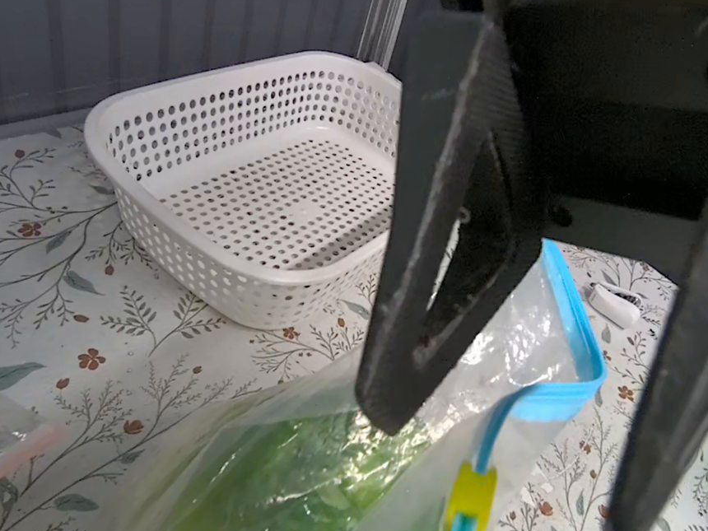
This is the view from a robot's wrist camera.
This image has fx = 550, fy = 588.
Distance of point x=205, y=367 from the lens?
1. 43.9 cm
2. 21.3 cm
1. 43.9 cm
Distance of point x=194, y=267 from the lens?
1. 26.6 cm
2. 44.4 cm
2. 44.4 cm
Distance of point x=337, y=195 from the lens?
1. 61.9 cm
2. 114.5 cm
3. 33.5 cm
1. 61.9 cm
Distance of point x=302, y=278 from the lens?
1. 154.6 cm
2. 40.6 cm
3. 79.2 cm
2. 40.6 cm
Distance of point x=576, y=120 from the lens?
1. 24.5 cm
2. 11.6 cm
2. 11.6 cm
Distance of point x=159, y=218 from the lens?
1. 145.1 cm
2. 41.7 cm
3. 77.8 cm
2. 41.7 cm
